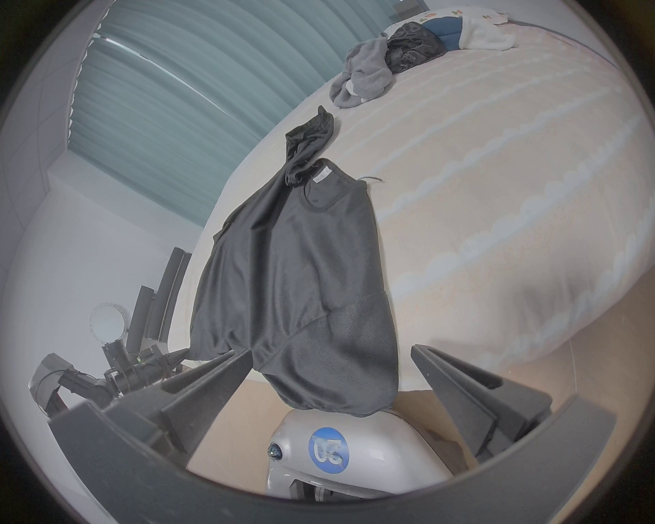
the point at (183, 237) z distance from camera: 80.0 inches
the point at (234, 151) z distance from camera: 57.3 inches
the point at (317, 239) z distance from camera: 7.9 inches
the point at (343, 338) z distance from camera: 5.2 inches
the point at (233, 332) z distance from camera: 9.8 inches
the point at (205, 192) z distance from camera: 71.3 inches
